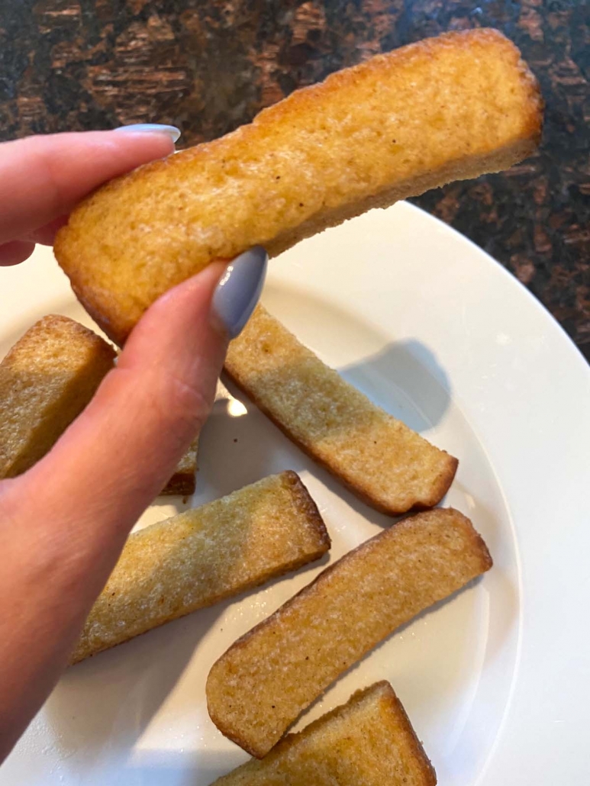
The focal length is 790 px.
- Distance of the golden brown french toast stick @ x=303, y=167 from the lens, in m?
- 0.163 m
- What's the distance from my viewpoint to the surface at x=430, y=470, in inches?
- 9.3 in
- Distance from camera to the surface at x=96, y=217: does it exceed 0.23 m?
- no
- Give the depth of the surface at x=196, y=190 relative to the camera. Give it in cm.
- 16.3 cm
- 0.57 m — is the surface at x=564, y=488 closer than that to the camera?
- yes
